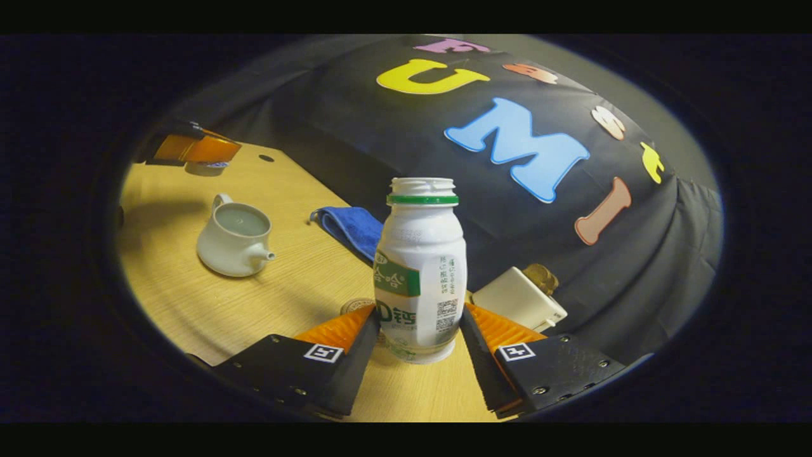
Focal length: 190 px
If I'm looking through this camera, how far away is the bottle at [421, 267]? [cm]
About 9.8 cm
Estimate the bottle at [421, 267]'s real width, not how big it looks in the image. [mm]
About 54 mm
